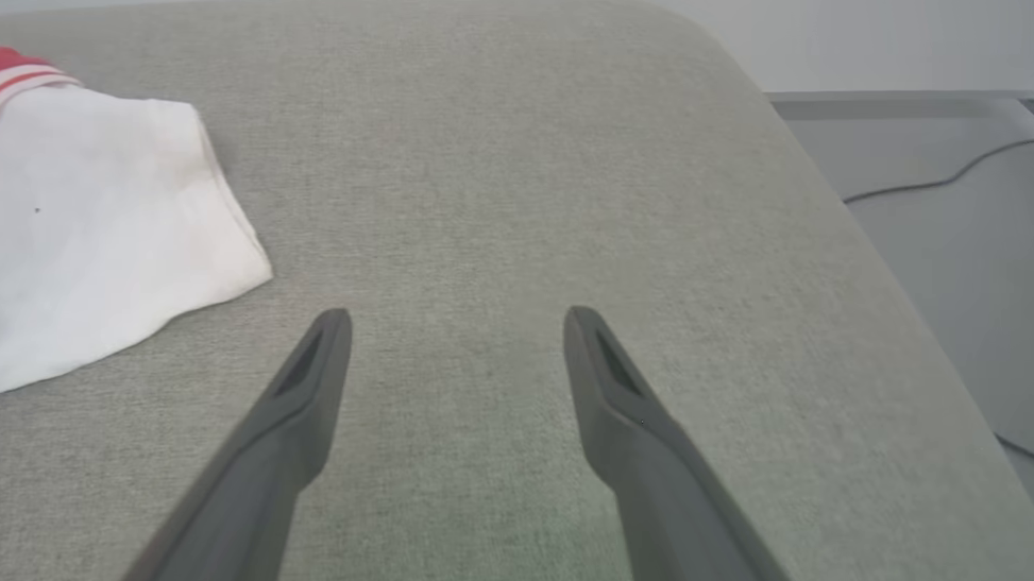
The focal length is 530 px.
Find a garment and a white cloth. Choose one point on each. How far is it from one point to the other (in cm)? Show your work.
Garment: pixel (7, 221), depth ≈ 18.9 cm
White cloth: pixel (102, 237), depth ≈ 19.4 cm
Gap across the image ≈ 3.3 cm
Depth gap = 19.4 − 18.9 = 0.5 cm
Total distance = √(gap across the image² + depth gap²) = √(3.3² + 0.5²) = 3.3 cm
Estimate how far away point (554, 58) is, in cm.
34.5
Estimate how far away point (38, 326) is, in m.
0.187
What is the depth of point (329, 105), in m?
0.295
